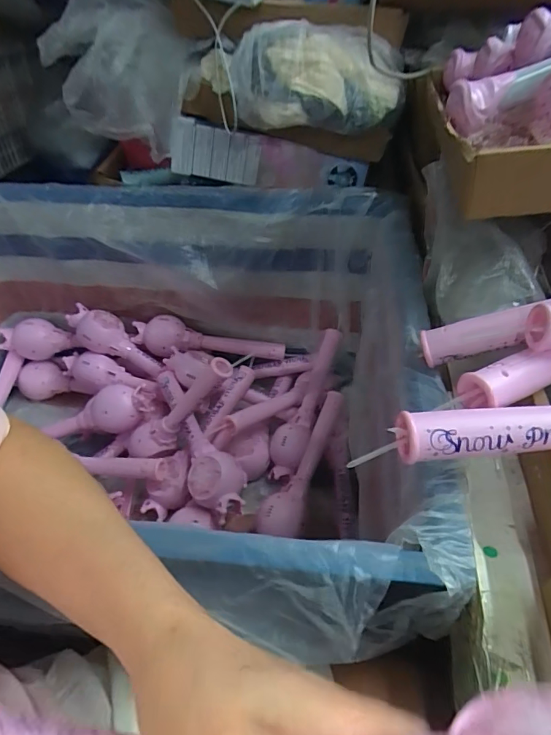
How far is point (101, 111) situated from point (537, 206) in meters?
0.671

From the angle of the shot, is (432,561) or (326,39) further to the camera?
(326,39)

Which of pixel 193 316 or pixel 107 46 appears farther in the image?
pixel 193 316

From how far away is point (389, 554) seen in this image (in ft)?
0.979

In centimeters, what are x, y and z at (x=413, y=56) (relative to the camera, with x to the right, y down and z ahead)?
(21.6, -48.7, 70.5)

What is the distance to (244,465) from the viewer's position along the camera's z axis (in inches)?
31.46

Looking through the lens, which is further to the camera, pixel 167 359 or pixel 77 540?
pixel 167 359

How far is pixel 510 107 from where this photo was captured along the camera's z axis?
466 mm

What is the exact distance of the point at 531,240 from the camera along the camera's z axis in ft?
1.521

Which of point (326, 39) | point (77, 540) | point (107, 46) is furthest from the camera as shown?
point (107, 46)

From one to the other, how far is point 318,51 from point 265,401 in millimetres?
538

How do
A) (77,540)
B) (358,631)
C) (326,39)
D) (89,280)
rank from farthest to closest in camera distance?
(89,280), (326,39), (358,631), (77,540)

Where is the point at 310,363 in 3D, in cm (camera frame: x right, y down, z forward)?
(7.3, -0.8, 95.4)

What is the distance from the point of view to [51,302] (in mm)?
953

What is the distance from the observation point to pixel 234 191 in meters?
0.758

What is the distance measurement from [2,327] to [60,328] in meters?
0.107

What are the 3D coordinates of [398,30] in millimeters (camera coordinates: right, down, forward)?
(185, -506, 677)

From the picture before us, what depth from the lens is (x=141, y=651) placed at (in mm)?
184

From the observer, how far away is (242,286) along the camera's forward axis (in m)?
0.860

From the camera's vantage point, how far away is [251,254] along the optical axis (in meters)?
0.787

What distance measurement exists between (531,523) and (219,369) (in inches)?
17.79

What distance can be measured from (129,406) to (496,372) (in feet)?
2.070

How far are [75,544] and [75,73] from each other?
2.622ft
